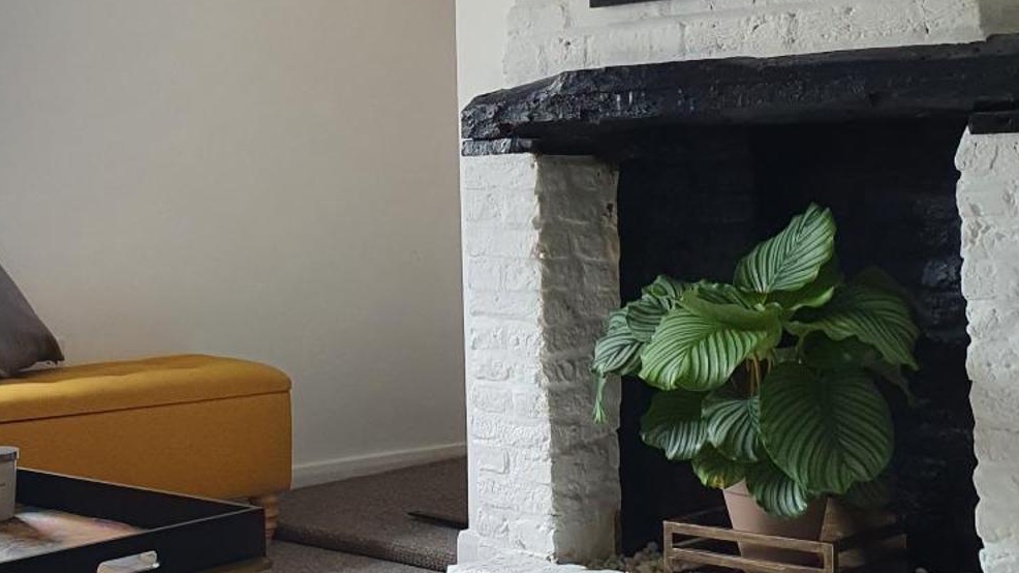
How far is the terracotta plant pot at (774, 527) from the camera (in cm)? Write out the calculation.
Opposite edges: (726, 509), (826, 514)
Physical span ≈ 23.8 cm
Apparent span = √((826 − 726)² + (514 − 509)²) = 100 px
Focal length ≈ 1660 px
Depth = focal length × physical span ÷ apparent span = 1660 × 23.8 ÷ 100 = 395.1 cm
